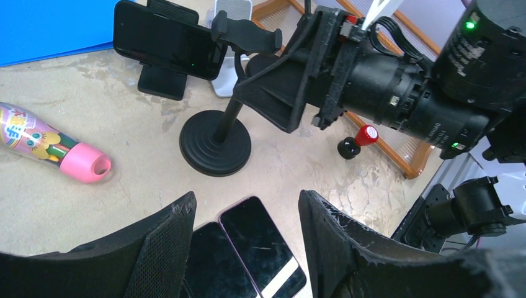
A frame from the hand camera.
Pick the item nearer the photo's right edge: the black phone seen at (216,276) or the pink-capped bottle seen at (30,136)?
the black phone

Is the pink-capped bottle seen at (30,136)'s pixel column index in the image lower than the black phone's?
yes

